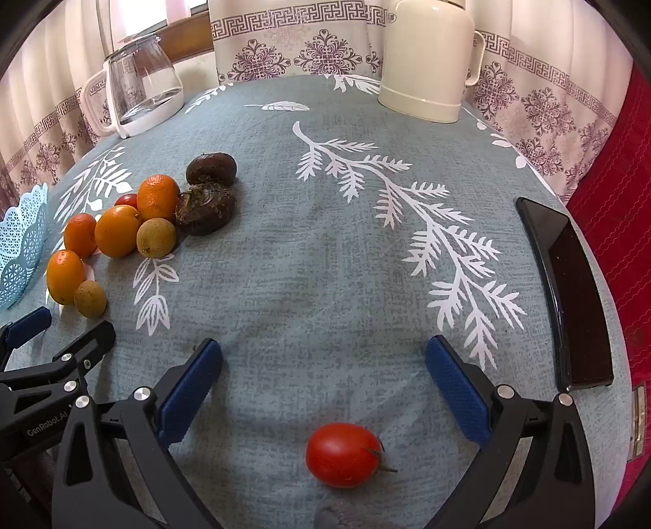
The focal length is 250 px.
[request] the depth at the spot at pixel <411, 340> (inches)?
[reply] 4.4 inches.
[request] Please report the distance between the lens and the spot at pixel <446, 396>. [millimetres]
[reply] 81 millimetres.
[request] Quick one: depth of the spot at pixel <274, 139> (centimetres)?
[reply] 22.1 centimetres.
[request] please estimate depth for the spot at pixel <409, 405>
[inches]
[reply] 3.7 inches.
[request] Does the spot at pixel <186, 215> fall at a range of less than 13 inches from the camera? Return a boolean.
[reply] True
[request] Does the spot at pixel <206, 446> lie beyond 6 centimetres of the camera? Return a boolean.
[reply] True
